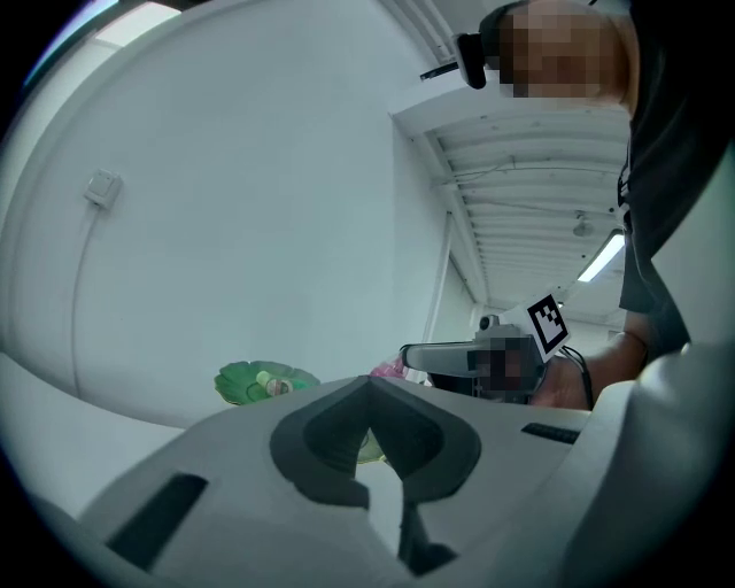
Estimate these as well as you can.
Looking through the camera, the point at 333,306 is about 73 centimeters away.
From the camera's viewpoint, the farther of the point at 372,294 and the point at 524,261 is the point at 524,261.
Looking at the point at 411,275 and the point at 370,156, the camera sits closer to the point at 370,156.
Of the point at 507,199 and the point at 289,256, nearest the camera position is the point at 289,256.
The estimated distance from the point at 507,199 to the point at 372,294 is 180 centimeters.
